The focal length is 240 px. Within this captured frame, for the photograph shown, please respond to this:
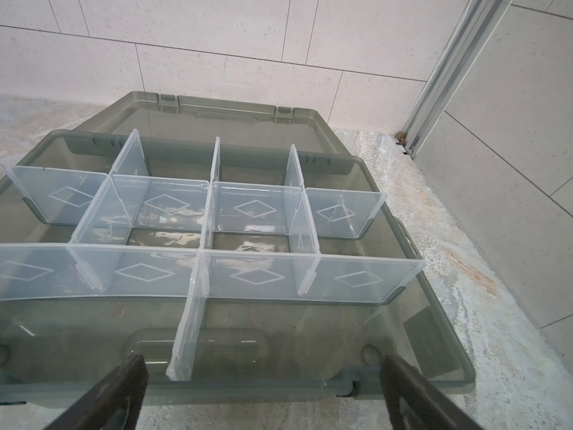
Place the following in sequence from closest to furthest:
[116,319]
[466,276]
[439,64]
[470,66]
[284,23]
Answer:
[116,319]
[466,276]
[284,23]
[470,66]
[439,64]

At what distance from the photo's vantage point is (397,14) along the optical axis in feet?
1.225

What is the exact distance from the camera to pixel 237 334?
0.541ft

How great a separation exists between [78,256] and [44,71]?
37.9 cm

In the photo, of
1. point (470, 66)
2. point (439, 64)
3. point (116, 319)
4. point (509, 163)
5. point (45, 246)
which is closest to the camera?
point (45, 246)

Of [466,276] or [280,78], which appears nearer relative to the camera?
[466,276]

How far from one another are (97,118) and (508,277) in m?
0.539

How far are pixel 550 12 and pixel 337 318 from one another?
38.9 cm

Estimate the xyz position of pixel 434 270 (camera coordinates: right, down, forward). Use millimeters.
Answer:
(142, 52, 247)

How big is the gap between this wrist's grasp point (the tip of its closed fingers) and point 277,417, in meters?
0.074

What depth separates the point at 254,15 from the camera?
34.3 centimetres

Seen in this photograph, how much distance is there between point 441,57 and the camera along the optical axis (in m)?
0.417

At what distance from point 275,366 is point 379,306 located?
9.9cm

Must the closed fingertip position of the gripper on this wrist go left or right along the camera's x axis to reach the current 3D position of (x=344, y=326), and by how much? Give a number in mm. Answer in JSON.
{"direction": "right", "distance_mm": 54}

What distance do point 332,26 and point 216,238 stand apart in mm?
335

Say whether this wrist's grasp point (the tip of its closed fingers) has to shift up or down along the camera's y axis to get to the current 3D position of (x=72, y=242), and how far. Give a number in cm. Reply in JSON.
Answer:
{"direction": "up", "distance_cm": 4.2}

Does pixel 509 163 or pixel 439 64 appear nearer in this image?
pixel 509 163

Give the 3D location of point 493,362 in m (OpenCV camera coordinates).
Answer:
(0.155, 0.104, 0.191)

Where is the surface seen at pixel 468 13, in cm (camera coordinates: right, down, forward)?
(25.0, -26.1, 38.3)

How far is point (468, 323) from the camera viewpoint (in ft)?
0.694

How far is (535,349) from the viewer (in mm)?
207

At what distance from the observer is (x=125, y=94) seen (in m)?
0.367

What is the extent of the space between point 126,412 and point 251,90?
410 millimetres

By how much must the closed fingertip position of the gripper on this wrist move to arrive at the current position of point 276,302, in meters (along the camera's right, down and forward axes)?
(0.002, 0.009, 0.097)

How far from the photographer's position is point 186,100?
1.270 ft

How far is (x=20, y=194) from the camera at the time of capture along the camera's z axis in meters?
0.170

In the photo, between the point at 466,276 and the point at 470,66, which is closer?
the point at 466,276
